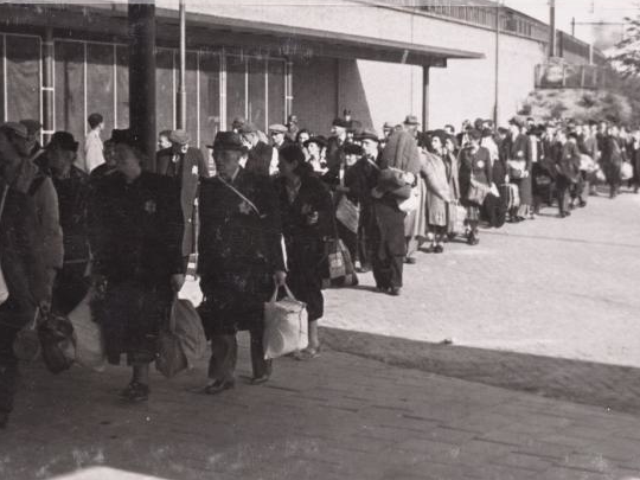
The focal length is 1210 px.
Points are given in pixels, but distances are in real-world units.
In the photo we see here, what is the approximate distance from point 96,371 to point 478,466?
112 inches

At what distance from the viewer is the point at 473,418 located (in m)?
7.23

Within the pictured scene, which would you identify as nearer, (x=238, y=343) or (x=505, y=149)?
(x=238, y=343)

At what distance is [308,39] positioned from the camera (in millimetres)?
23516

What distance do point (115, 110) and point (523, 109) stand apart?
98.0 feet

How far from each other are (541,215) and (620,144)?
6.64 metres

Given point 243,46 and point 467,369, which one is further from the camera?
point 243,46

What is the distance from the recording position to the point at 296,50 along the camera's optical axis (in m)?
24.7

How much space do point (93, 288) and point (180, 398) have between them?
0.89 metres

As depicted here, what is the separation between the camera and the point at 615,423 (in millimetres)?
7306

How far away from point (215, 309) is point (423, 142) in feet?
29.9

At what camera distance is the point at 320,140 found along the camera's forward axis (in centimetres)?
1381

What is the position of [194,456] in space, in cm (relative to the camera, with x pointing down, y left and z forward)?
(111, 64, 618)

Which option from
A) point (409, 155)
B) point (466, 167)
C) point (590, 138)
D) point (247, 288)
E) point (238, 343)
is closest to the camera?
point (247, 288)

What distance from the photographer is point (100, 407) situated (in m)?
7.34

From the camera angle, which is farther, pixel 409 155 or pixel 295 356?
pixel 409 155

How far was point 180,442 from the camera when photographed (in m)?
6.47

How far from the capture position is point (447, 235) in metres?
17.5

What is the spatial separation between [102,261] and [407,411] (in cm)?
206

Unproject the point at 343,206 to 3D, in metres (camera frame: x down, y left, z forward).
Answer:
(-0.33, -0.23, 12.13)

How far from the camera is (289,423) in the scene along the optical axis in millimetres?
6960

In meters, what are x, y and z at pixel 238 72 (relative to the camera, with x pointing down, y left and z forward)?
(-3.09, 1.50, 22.39)

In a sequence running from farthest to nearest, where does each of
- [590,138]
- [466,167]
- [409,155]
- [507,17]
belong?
[507,17] → [590,138] → [466,167] → [409,155]
